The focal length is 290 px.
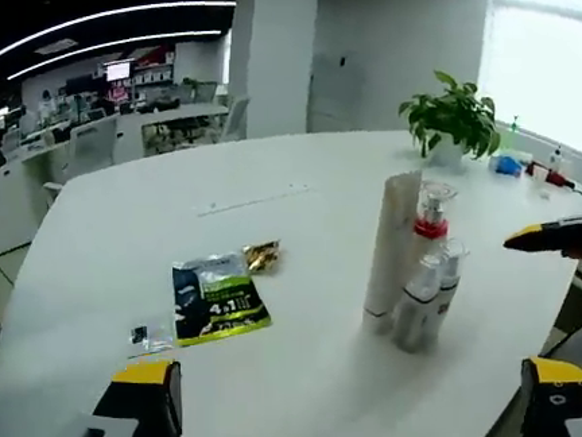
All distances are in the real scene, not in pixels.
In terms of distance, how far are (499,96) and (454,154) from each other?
1648 millimetres

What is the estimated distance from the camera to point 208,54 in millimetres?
5120

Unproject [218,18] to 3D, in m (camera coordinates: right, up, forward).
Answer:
(-1.753, 4.150, 4.790)

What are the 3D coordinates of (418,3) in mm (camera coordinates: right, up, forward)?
(1177, 2324, 2155)

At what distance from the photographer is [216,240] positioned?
0.48 m

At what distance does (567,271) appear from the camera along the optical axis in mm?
359

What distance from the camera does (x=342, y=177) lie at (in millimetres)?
770

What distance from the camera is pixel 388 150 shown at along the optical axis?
1086 mm

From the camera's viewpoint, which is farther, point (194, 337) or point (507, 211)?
point (507, 211)

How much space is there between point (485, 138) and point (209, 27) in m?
6.00

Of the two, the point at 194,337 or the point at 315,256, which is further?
the point at 315,256

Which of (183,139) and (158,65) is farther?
(158,65)

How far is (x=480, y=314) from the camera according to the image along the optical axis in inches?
12.02

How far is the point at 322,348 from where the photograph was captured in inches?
11.27

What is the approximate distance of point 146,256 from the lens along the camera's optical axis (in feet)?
1.45

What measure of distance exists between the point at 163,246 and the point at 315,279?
278mm

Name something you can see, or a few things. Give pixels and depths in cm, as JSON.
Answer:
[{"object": "green sachet", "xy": [217, 302], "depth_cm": 35.0}, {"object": "white desk", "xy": [318, 358], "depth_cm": 27.5}]

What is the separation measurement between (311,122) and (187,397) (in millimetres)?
4131
